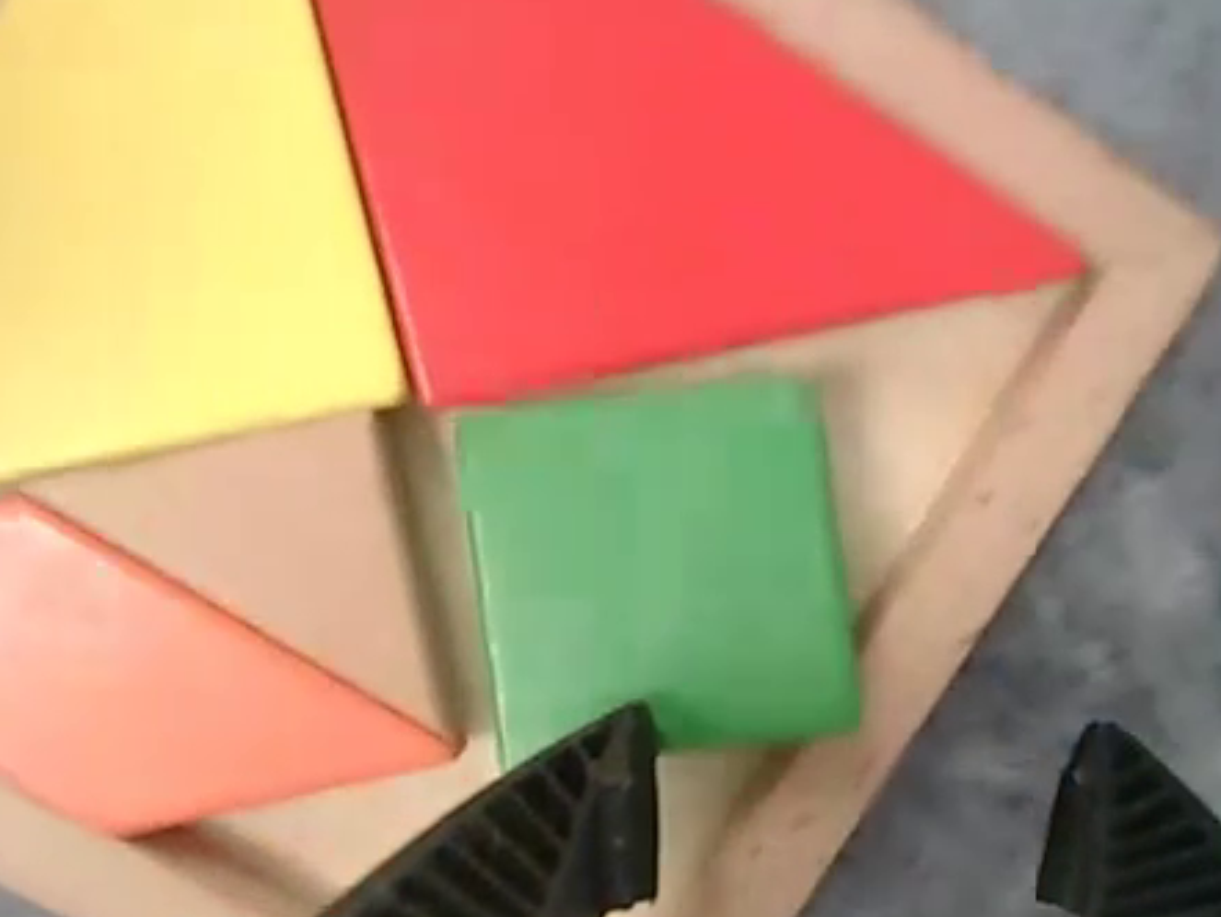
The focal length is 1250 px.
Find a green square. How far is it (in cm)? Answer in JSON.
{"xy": [650, 559], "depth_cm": 13.1}
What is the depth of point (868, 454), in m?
0.138
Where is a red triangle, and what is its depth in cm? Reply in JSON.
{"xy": [631, 142], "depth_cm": 12.7}
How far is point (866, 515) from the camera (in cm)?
13.8
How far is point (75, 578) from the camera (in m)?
0.125
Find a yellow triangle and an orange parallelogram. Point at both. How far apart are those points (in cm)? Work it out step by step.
Yellow triangle: at (122, 225), depth ≈ 12.1 cm
Orange parallelogram: at (122, 680), depth ≈ 12.7 cm
Gap in the image plane ≈ 4.5 cm
Depth gap = 12.7 − 12.1 = 0.6 cm
Distance = √(gap in the image plane² + depth gap²) = √(4.5² + 0.6²) = 4.5 cm
